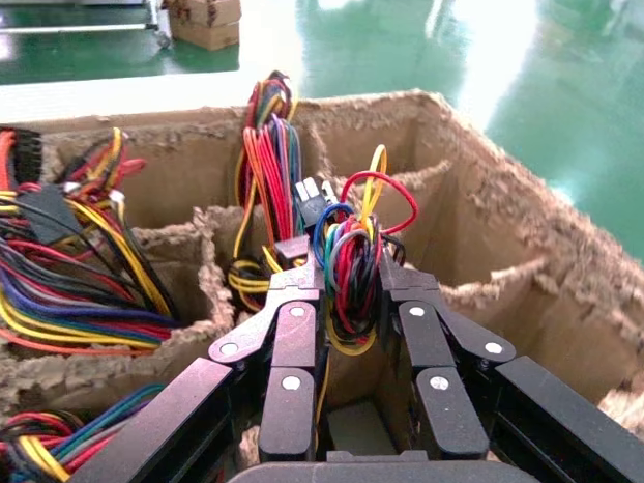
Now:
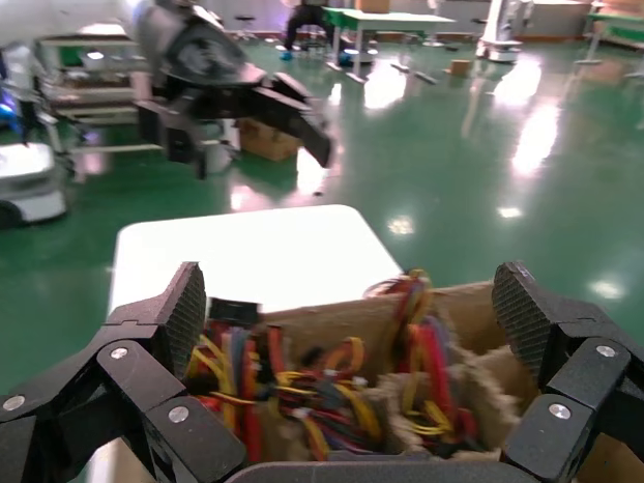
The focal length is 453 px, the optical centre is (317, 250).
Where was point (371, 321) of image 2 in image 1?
[204, 142]
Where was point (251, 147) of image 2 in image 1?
[184, 35]
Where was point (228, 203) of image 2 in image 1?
hidden
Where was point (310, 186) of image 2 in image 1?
[250, 79]
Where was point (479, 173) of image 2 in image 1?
[437, 70]
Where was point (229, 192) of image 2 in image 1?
hidden
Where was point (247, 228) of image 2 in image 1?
[139, 95]
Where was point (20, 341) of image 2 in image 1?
out of view
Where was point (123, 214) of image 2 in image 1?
hidden
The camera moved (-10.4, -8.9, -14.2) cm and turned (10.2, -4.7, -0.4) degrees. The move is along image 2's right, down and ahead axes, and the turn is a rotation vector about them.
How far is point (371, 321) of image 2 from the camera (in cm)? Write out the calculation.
In image 1: (204, 142)
Lens distortion: small
Without the rotation = (204, 142) rotated by (-10.2, 4.7, 0.4) degrees = (246, 225)
Parallax in x = 246 - 371 = -125 px
Pixels from centre = 246 - 317 = -71 px
Depth = (focal length · move right - pixels from centre · move ahead) / parallax = (453 · (-10.4) - (-71) · (-14.2)) / (-125) = (-4711.2 - 1008.2) / (-125) = -5719.4 / (-125) = 45.8 cm
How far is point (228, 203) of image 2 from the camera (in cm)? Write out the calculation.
In image 1: hidden, so can't triangulate
Depth ≈ 246.0 cm
